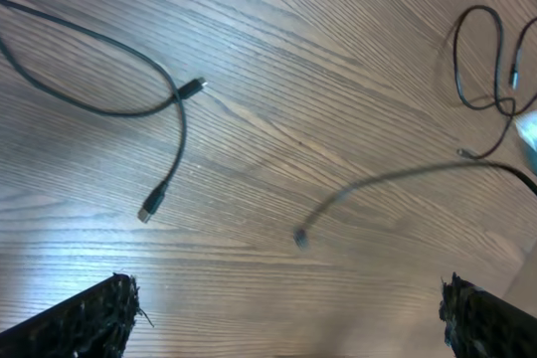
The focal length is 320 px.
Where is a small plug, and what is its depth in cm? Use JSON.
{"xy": [152, 202], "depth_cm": 35.9}
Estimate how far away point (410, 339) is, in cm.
72.6
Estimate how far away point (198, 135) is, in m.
0.361
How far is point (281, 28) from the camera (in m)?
0.362
